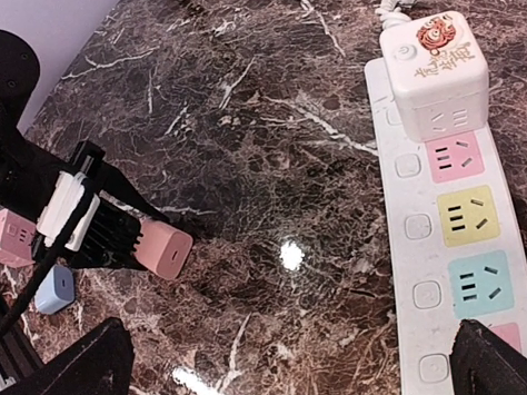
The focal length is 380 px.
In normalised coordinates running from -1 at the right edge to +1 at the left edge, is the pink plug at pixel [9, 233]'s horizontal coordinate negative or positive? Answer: Positive
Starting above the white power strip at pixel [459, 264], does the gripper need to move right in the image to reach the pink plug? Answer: No
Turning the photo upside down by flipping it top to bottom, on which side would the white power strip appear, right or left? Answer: Right
